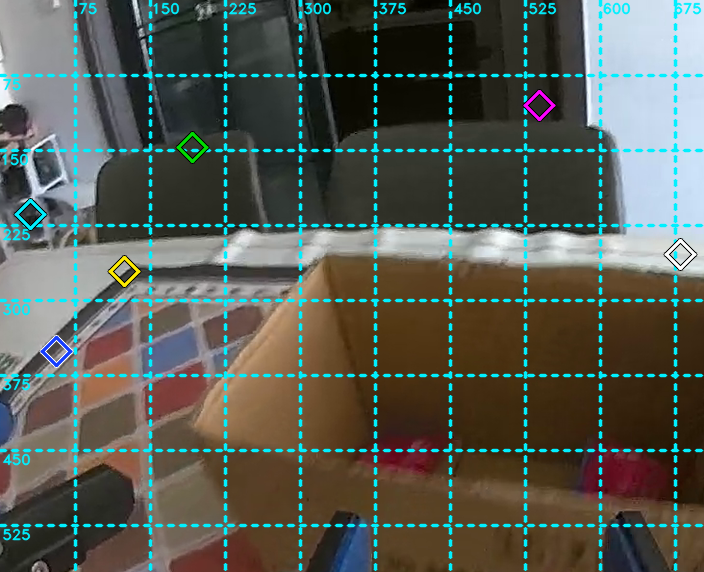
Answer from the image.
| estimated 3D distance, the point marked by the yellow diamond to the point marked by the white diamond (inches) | 28.8 |
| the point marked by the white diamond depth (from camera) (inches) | 21.8 |
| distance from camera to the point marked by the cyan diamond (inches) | 79.6 |
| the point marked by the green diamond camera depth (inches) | 37.6 |
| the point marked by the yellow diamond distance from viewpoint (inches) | 32.8 |
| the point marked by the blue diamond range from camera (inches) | 26.4 |
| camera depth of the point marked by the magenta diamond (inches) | 57.1 |
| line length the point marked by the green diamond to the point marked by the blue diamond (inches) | 16.7 |
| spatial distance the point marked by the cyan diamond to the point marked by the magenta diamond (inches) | 71.3 |
